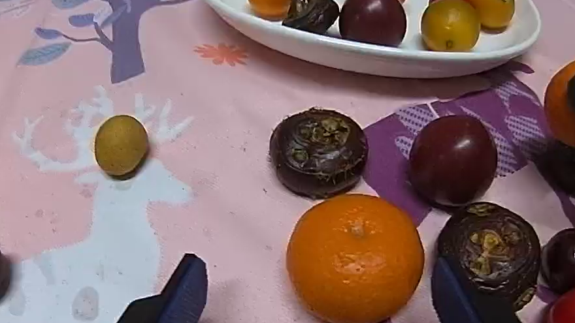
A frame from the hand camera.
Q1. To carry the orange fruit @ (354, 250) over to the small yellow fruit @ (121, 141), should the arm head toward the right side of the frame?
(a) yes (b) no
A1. b

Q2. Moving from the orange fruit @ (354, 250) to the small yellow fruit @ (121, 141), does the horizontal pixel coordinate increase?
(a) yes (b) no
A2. b

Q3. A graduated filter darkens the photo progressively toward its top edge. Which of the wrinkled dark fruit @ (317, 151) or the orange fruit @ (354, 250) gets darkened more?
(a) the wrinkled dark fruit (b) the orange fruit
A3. a

